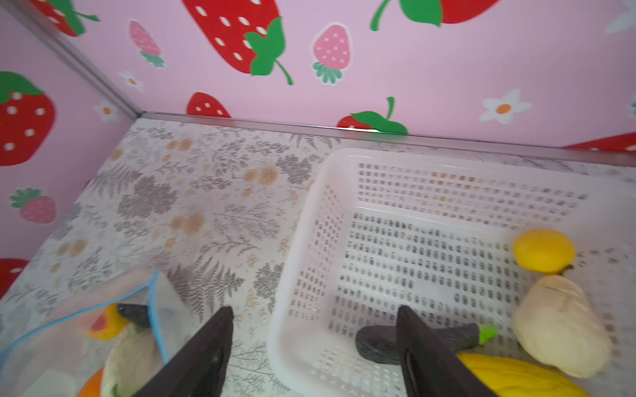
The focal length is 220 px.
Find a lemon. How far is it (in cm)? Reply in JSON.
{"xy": [543, 249], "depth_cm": 25.6}
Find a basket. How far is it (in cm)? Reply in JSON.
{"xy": [302, 241], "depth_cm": 27.2}
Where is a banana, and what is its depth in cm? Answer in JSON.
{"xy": [516, 374], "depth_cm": 22.2}
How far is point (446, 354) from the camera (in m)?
0.067
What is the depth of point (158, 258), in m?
0.429
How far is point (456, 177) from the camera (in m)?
0.282
